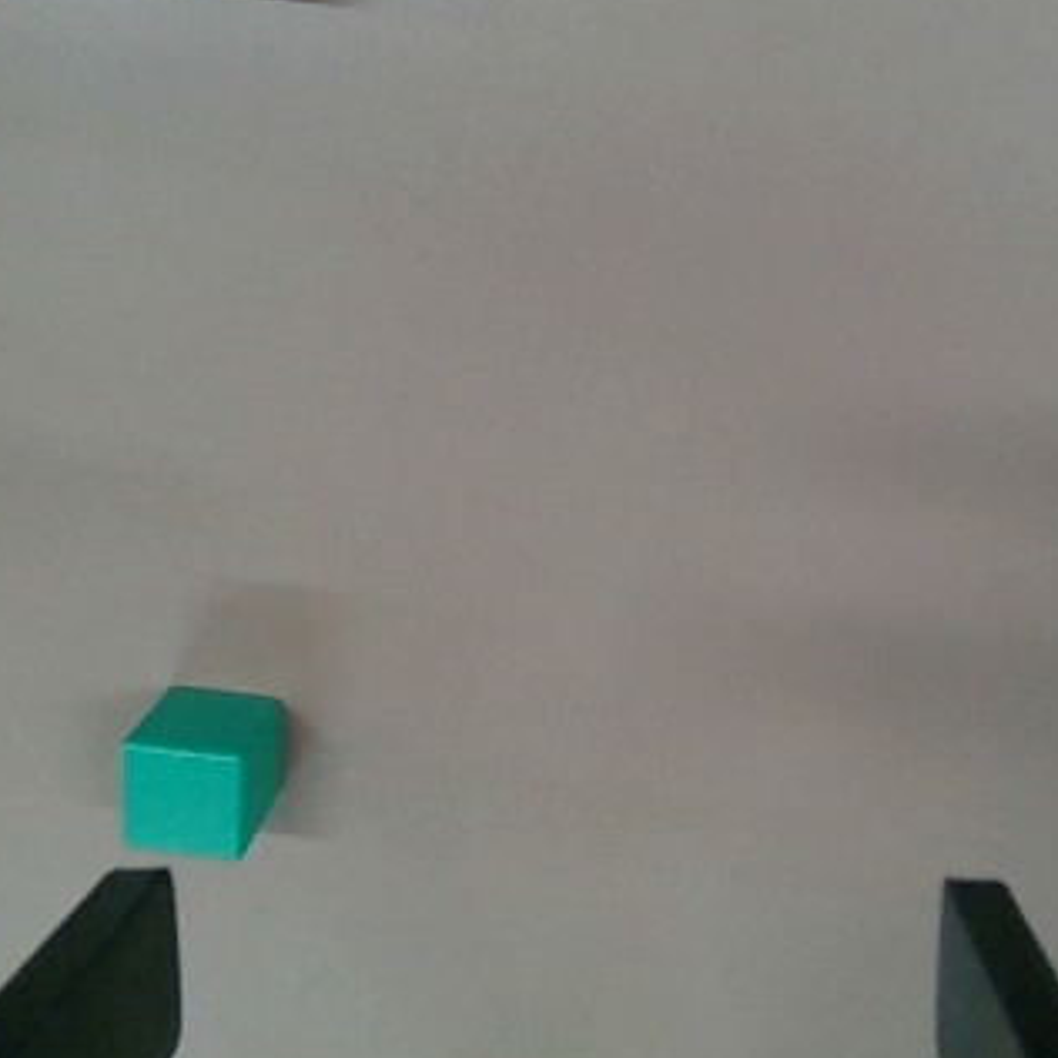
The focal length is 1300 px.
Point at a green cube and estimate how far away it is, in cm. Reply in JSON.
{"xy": [205, 748], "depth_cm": 50.8}
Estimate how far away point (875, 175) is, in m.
0.482
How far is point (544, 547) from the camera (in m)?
0.528
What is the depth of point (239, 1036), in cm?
60.2
